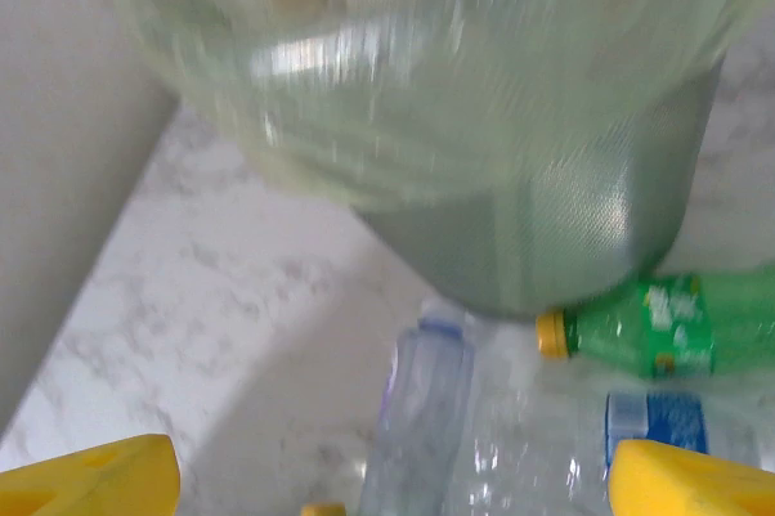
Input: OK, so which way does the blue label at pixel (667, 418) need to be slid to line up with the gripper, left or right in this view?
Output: left
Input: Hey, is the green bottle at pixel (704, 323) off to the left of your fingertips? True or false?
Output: false
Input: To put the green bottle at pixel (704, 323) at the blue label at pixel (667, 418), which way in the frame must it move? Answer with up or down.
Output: down
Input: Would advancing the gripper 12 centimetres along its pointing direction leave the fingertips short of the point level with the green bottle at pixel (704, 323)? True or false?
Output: true
